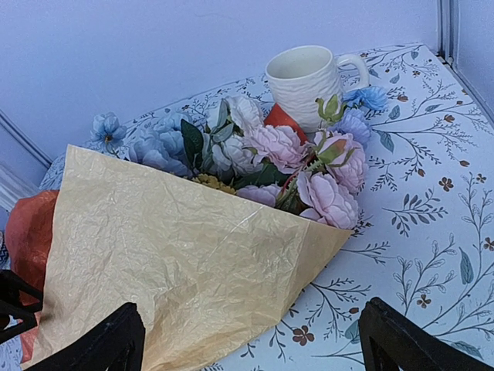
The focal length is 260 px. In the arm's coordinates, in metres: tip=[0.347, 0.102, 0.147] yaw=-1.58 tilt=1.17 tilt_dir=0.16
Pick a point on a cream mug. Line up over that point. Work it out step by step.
Cream mug: at (299, 63)
Going straight down, the gripper lands at: (312, 342)
Error right in the picture ≈ 0.052 m (as if seen from straight overhead; perspective puts the point's pixel left of the landing spot)
Error up in the picture ≈ 0.317 m
Picture right, in the arm's axes = (cos(yaw), sin(yaw)) = (cos(-1.58), sin(-1.58)) = (-0.009, -1.000)
Picture up, in the arm's axes = (-sin(yaw), cos(yaw)) = (1.000, -0.009)
Move = error right × picture right + error up × picture up = 0.052 × (-0.009, -1.000) + 0.317 × (1.000, -0.009) = (0.317, -0.055) m
Target = tip + move = (0.347, 0.102) + (0.317, -0.055) = (0.664, 0.047) m
Length of the move = √(0.317² + (-0.055)²) = 0.322 m
Already lined up (within 0.02 m)? 0.322 ≥ 0.02, so no
